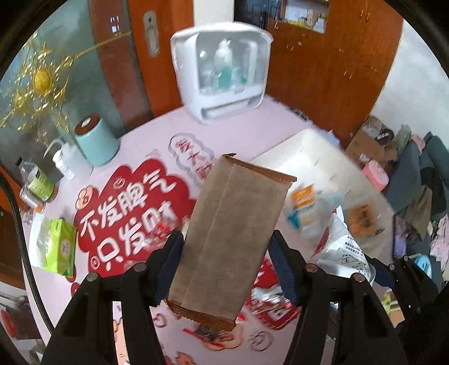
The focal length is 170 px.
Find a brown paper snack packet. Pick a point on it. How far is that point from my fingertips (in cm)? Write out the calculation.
Where the fingertips would meet: pixel (222, 235), depth: about 13.1 cm
Brown paper snack packet: pixel (233, 224), depth: about 10.8 cm
Ahead = object depth - fingertip depth = 10.8 - 13.1 = -2.3 cm
Right of the fingertips: about 0.7 cm
Down from the fingertips: about -1.3 cm
Straight-line distance = sqrt(ahead^2 + right^2 + down^2) = sqrt((-2.3)^2 + 0.7^2 + (-1.3)^2) = 2.7 cm
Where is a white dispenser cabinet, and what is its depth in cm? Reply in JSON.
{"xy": [224, 73], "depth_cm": 41.8}
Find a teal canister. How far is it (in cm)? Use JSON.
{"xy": [97, 140], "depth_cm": 36.6}
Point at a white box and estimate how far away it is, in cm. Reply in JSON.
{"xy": [317, 157], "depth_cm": 40.6}
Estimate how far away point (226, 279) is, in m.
0.104
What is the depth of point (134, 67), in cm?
38.1
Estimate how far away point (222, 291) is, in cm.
10.3
